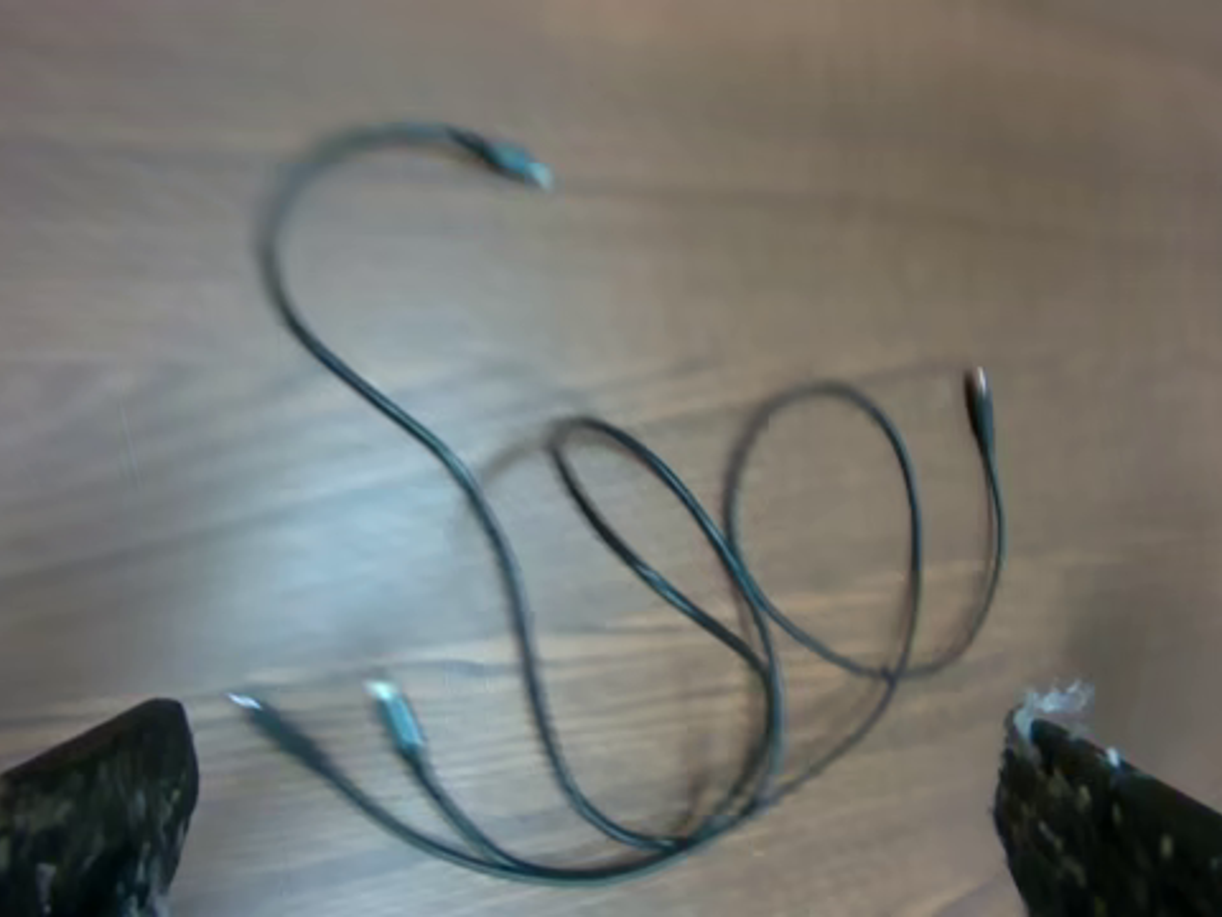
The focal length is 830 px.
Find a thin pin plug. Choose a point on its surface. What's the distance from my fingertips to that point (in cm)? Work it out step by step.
Where the fingertips would meet: at (600, 752), depth ≈ 9.5 cm
Thin pin plug: at (398, 722), depth ≈ 32.7 cm
Forward = object depth − fingertip depth = 32.7 − 9.5 = 23.2 cm
Right of the fingertips ≈ -8.2 cm
Down from the fingertips ≈ 7.0 cm
Straight-line distance = √(forward² + right² + down²) = √(23.2² + (-8.2)² + 7.0²) = 25.6 cm
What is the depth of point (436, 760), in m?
0.331
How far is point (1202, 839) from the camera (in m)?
0.066
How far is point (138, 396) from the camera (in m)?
0.308
